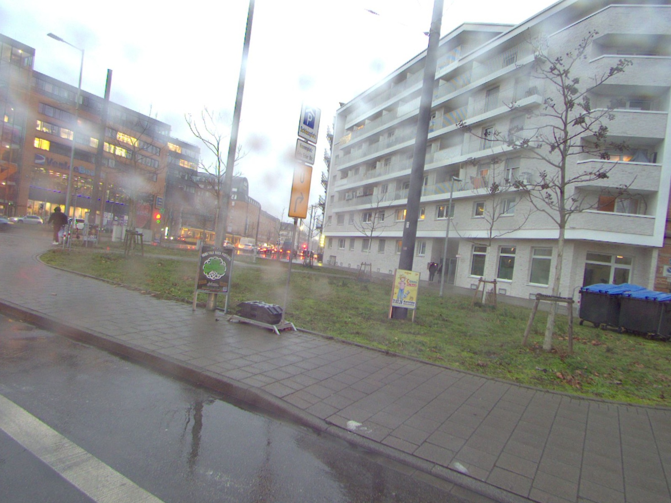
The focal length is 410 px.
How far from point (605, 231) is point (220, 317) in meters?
23.0

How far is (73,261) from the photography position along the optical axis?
1453cm

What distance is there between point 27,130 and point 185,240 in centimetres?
3515

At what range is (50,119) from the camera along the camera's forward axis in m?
79.5

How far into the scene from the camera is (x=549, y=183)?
6.69m

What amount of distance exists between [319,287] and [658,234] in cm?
1939

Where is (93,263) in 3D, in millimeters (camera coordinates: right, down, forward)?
(-8611, 405, 14794)

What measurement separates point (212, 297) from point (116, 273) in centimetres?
572

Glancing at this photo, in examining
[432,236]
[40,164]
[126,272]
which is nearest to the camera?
[126,272]

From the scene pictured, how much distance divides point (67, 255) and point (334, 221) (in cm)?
4199

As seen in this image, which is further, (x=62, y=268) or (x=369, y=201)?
(x=369, y=201)

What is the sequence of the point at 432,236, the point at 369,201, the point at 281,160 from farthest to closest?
the point at 369,201 → the point at 432,236 → the point at 281,160

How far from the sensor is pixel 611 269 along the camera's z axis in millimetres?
24174

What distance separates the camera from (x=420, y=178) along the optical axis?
1014 cm

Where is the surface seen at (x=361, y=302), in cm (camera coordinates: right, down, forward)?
(79, 150, 1271)

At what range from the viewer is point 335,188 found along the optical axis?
55.9 metres

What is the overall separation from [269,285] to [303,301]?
10.9ft

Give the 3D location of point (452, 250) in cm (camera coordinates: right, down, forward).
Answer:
(1061, -11, 3751)

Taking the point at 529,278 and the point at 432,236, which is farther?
the point at 432,236

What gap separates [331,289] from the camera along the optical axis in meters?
16.2

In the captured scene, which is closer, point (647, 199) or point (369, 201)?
point (647, 199)

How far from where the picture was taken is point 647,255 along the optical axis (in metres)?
23.5

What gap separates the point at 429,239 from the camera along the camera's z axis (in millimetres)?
37155
